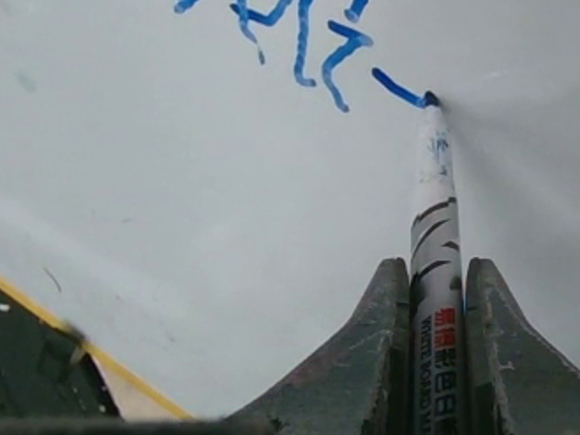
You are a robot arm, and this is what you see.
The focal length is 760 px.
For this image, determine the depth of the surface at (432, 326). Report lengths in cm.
10.4 centimeters
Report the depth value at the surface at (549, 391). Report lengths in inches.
3.2 inches
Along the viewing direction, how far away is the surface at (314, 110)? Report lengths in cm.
21.2 centimeters
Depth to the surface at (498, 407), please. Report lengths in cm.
7.6 centimeters
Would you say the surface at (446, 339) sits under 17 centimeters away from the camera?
Yes
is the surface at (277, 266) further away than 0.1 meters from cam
Yes
